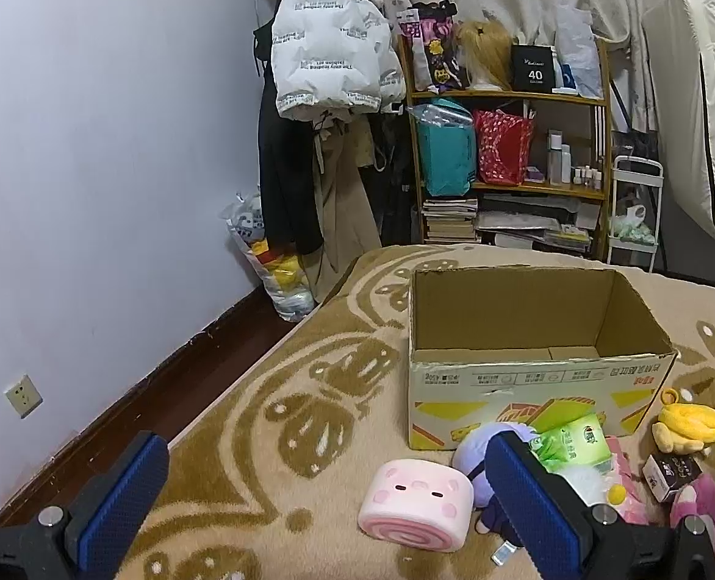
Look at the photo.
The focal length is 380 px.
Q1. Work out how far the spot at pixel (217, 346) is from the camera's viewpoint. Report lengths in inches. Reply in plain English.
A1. The range from the camera to the spot at pixel (217, 346) is 49.6 inches.

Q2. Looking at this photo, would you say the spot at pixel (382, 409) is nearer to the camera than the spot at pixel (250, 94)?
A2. yes

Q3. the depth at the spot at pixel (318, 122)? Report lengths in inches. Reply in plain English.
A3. The picture puts the spot at pixel (318, 122) at a depth of 42.4 inches.

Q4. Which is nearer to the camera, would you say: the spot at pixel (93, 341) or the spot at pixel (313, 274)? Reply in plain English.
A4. Looking at the spot at pixel (93, 341) and the spot at pixel (313, 274), the camera sits closer to the spot at pixel (93, 341).

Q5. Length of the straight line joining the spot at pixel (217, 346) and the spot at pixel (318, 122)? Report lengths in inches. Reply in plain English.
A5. Going straight from the spot at pixel (217, 346) to the spot at pixel (318, 122) covers 32.8 inches.

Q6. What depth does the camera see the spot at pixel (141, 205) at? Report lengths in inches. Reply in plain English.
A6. The camera is separated from the spot at pixel (141, 205) by 37.2 inches.

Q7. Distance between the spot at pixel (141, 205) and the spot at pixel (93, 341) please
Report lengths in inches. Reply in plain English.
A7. The segment joining the spot at pixel (141, 205) and the spot at pixel (93, 341) has a length of 16.3 inches.

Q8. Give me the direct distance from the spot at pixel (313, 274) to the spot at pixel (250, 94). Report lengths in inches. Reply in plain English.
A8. The real-world distance between the spot at pixel (313, 274) and the spot at pixel (250, 94) is approximately 29.2 inches.

